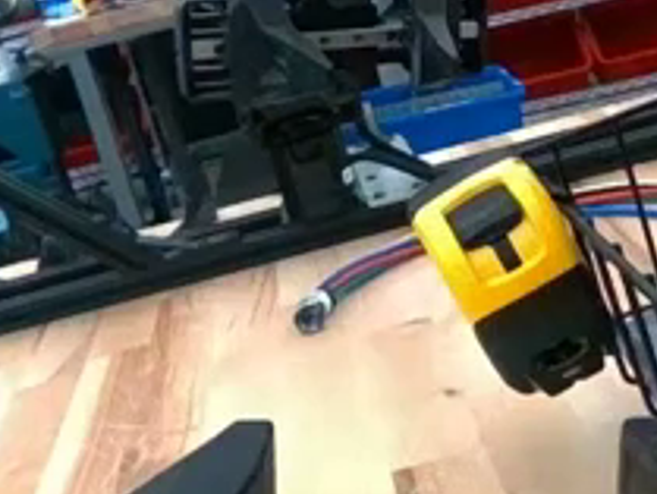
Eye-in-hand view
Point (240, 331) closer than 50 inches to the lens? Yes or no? yes
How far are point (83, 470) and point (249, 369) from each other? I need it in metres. 0.113 metres
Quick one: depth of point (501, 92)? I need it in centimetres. 279.8 centimetres
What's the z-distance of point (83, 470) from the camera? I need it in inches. 20.6 inches
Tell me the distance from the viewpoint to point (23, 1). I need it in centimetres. 269.4 centimetres
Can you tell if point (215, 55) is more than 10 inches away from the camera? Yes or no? yes
